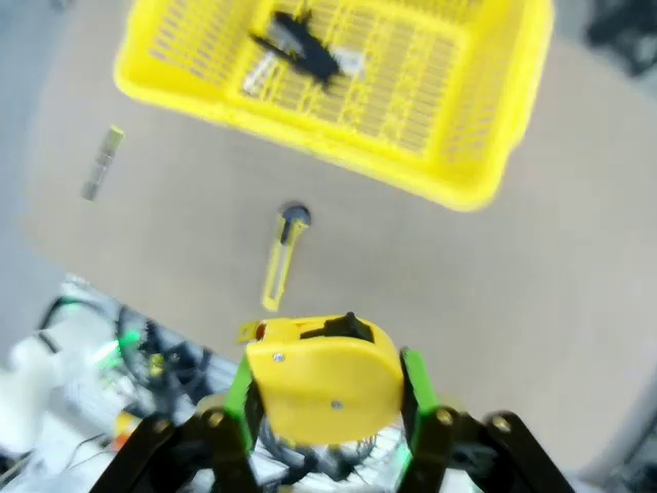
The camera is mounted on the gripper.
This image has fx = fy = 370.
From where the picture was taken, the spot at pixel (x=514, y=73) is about 241mm away.
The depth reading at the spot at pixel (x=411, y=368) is 125mm.
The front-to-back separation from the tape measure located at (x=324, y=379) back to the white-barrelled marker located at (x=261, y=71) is 306mm.
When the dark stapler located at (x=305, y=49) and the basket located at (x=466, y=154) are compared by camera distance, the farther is the dark stapler.
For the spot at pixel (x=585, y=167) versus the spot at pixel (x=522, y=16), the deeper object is the spot at pixel (x=585, y=167).
